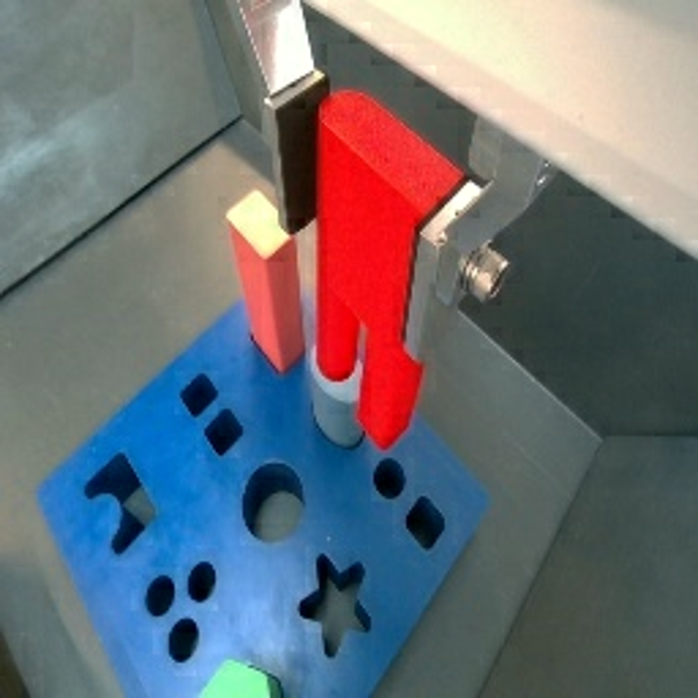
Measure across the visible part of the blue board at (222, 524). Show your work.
Physical size ≈ 24.3 cm
Edges: (91, 440), (403, 639)
Size in the image = √((403 - 91)² + (639 - 440)²) = 370 px
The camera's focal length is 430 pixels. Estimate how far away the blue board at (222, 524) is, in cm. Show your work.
Distance from the camera = focal length · physical size / size in the image = 430 · 24.3 / 370 = 28.2 cm
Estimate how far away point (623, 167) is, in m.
0.065
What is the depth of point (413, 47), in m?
0.083
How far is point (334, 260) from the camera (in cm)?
15.2
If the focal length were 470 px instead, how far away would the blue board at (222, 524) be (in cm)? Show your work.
Distance from the camera = focal length · physical size / size in the image = 470 · 24.3 / 370 = 30.9 cm
